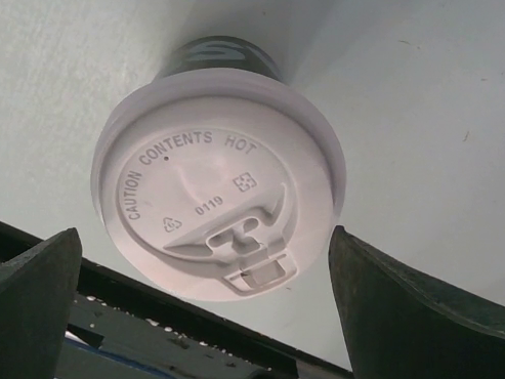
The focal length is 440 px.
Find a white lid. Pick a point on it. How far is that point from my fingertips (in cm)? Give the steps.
Where the fingertips would meet: pixel (202, 241), depth ≈ 14.9 cm
White lid: pixel (220, 164), depth ≈ 14.0 cm
Ahead = object depth − fingertip depth = 14.0 − 14.9 = -0.9 cm
Right of the fingertips ≈ 0.6 cm
Down from the fingertips ≈ -2.5 cm
Distance = √(ahead² + right² + down²) = √((-0.9)² + 0.6² + (-2.5)²) = 2.7 cm
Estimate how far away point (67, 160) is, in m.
0.263
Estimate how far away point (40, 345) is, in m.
0.114
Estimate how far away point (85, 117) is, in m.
0.245
